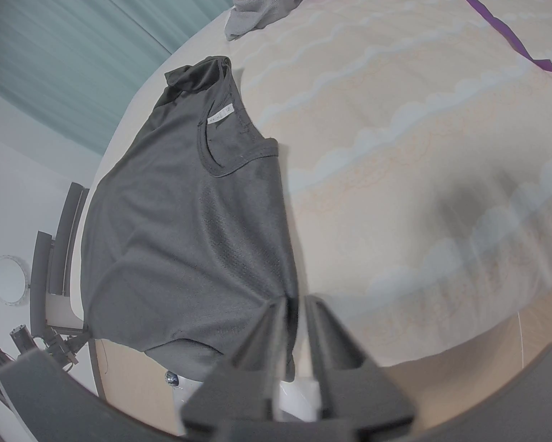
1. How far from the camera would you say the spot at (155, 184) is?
Approx. 222 mm.
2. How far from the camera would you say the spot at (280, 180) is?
Approx. 120 mm.
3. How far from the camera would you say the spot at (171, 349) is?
Approx. 120 mm.
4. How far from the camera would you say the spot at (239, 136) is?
Approx. 155 mm.
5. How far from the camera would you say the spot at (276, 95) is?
Approx. 149 mm.
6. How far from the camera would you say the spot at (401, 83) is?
Approx. 90 mm.
